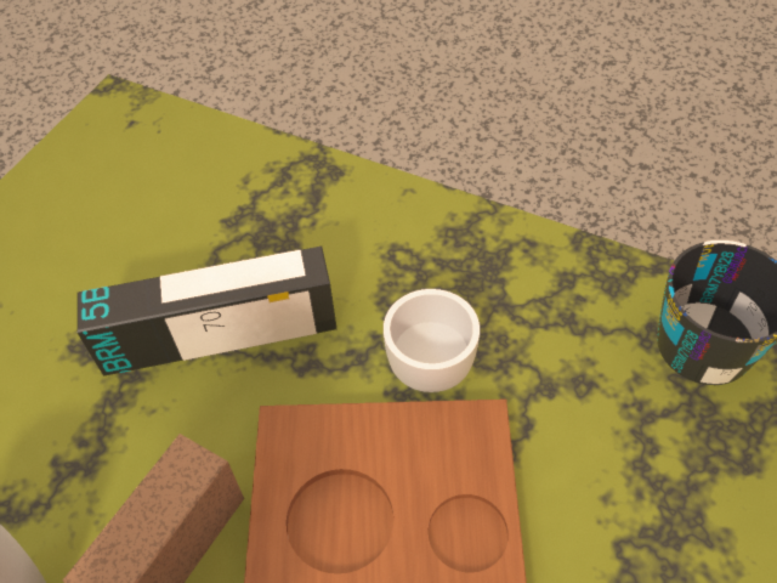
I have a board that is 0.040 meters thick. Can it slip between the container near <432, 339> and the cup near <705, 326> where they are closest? Yes.
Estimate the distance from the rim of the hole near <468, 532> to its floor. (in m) Approximately 0.004 meters.
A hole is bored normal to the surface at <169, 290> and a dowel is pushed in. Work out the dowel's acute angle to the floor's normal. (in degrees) Approximately 0°.
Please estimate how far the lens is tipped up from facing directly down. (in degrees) Approximately 36°.
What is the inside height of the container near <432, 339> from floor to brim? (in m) Approximately 0.022 meters.
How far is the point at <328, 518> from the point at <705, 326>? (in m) Approximately 0.210 meters.
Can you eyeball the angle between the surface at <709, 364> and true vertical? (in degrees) Approximately 7°.
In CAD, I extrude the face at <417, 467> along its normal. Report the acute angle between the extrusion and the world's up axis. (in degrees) Approximately 0°.
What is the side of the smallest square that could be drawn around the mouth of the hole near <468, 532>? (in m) Approximately 0.034 meters.
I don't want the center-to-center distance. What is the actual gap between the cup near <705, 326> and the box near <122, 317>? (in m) Approximately 0.157 meters.
